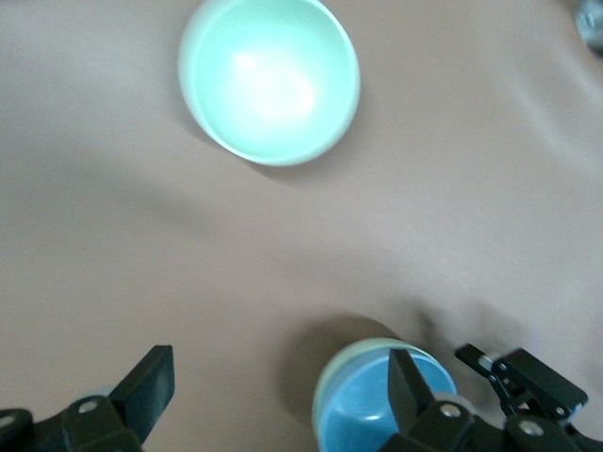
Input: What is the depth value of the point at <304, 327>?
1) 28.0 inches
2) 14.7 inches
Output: 2
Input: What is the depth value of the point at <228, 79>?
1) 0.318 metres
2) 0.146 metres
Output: 1
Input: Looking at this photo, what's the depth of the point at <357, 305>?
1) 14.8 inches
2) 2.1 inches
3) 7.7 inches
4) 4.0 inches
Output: 1
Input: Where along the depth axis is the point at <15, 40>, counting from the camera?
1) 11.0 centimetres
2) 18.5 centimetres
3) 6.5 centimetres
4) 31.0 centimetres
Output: 4
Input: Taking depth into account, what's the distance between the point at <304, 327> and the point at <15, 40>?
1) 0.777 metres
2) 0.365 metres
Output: 2
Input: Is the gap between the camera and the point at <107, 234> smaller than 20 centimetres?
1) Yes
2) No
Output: 2
